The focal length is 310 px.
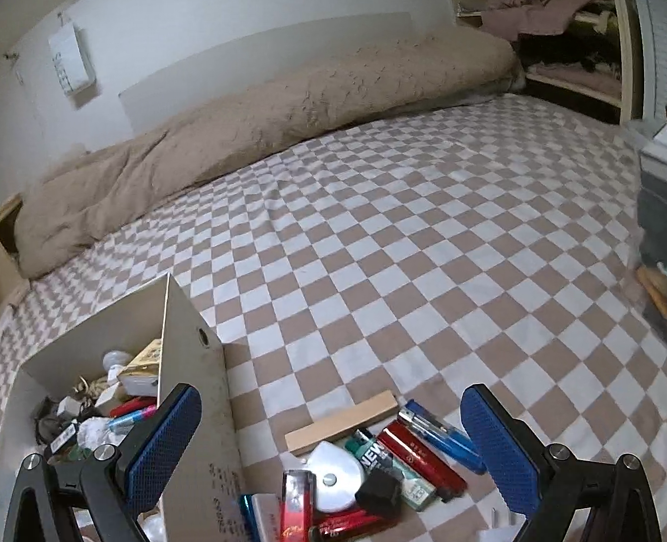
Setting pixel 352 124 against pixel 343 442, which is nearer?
pixel 343 442

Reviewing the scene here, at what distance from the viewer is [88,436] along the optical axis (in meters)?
0.189

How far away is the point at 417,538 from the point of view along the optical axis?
149 millimetres

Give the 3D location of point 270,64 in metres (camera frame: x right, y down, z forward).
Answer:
(-0.227, -0.763, 0.928)

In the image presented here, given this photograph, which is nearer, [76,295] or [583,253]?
[583,253]

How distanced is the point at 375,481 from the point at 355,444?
1.71 inches

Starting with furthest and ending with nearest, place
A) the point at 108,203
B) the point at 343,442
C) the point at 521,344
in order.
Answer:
the point at 108,203 > the point at 521,344 > the point at 343,442

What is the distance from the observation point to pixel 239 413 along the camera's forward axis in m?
0.267

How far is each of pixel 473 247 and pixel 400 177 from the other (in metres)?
0.233

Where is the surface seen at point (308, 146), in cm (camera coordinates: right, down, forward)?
(-6.7, -34.3, 79.3)

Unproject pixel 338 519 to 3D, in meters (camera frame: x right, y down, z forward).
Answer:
(0.004, 0.176, 0.166)

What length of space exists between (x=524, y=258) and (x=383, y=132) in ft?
1.862

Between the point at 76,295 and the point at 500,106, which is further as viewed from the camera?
the point at 500,106

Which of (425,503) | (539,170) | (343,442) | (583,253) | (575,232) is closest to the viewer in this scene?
(425,503)

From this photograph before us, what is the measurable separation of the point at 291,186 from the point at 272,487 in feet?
1.805

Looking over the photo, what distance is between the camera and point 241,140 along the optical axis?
0.769 meters

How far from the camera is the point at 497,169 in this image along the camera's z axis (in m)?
0.493

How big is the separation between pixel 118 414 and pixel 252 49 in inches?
45.38

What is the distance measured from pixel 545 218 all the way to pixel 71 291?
1002 millimetres

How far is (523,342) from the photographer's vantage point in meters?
0.246

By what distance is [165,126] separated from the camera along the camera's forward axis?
2.678ft

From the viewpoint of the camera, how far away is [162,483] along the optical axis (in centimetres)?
6.4

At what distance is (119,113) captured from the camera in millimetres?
828
